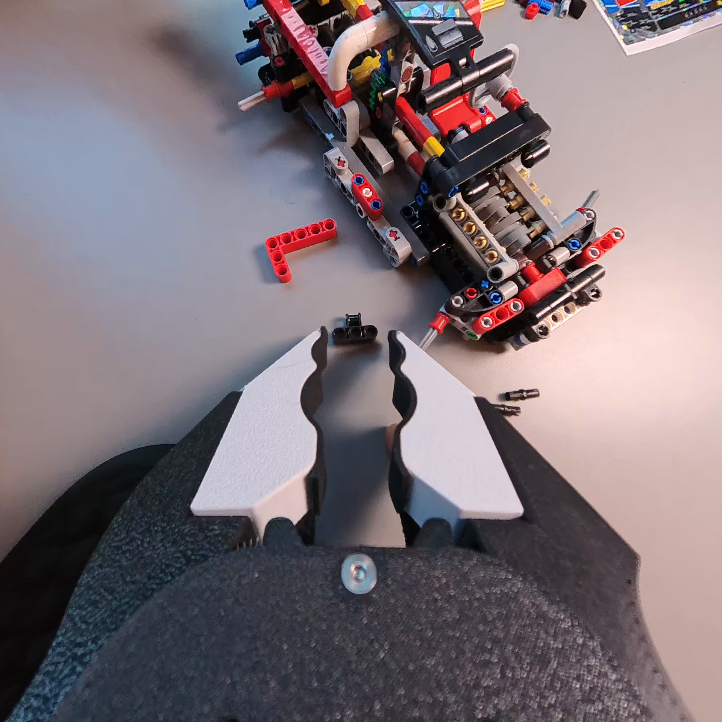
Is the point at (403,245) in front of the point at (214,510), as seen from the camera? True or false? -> false
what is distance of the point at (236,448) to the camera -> 7.6 cm
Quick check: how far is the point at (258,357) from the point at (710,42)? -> 35.6 cm
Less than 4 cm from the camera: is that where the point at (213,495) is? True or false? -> false
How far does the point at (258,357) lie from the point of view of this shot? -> 15.8 cm
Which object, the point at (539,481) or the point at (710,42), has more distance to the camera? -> the point at (710,42)
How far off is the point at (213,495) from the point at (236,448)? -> 1.3 cm
